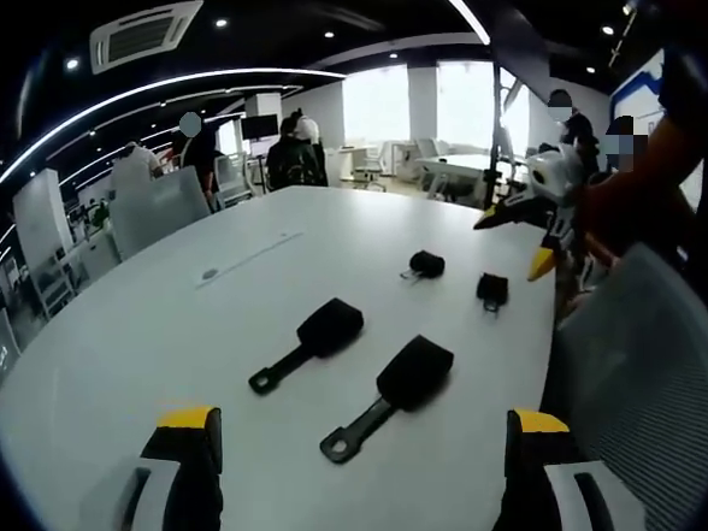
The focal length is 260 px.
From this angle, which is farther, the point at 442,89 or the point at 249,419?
the point at 442,89

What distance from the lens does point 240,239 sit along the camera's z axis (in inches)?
24.22

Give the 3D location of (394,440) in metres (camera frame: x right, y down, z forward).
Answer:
(0.035, 0.151, 0.182)

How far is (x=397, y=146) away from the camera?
13.063 ft

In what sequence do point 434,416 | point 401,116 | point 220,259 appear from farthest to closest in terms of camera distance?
point 401,116, point 220,259, point 434,416

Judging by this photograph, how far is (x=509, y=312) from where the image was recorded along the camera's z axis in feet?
1.01

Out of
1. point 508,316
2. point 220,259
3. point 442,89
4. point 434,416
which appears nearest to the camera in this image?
point 434,416

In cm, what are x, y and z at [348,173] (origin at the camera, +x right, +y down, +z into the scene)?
(-9.8, -159.1, 422.3)

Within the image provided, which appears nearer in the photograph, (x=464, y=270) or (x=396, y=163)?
(x=464, y=270)

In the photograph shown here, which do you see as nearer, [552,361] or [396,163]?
[552,361]

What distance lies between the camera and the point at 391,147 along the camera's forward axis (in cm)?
404.7

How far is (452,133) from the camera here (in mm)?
3732

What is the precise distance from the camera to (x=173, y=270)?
1.650 feet

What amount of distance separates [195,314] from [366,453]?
337mm

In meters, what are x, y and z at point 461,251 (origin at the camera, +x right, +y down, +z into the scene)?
(0.213, -0.031, 0.473)

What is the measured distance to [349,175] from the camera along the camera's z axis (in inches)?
166.79

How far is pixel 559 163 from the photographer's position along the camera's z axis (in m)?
0.23

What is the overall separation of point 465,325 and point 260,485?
0.965ft

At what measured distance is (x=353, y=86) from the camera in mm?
4350

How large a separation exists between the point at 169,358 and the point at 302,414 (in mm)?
221

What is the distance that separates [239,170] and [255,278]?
282.4cm

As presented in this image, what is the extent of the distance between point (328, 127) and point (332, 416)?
5.87 metres

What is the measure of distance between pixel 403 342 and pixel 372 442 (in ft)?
0.42
